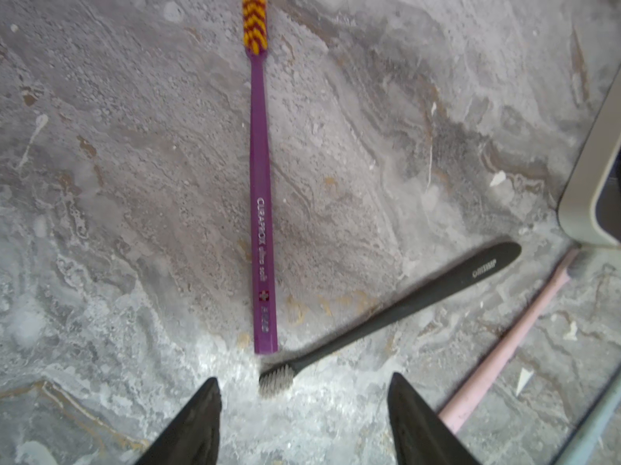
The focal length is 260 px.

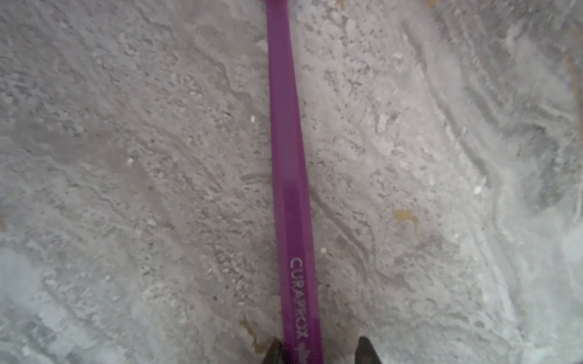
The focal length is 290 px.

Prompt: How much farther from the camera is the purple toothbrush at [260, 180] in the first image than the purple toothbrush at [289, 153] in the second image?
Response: 56 mm

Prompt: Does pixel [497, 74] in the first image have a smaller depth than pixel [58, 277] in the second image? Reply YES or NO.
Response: NO

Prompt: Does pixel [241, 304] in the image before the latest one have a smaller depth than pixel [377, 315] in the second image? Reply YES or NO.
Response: NO

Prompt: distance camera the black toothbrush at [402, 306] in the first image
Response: 161 mm

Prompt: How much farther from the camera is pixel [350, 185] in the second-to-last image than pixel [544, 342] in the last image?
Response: 63 mm

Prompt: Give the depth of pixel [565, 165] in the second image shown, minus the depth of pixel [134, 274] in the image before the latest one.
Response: -47 mm

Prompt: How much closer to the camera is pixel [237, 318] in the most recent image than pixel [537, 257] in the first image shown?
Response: 86 mm

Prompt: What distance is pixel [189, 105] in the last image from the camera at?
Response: 93 mm

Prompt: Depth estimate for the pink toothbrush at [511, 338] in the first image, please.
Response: 174 mm

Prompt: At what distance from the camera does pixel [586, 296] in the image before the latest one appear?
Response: 191 mm

